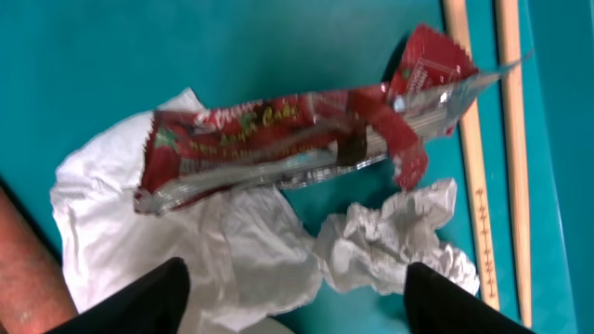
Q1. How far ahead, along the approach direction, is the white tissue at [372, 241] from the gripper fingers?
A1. 3.7 cm

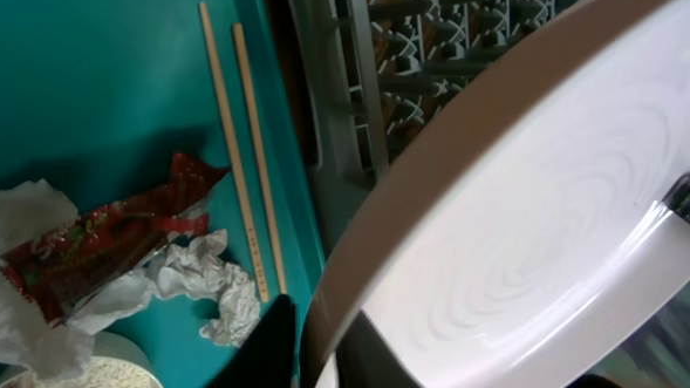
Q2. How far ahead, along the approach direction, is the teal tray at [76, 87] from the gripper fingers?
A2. 16.3 cm

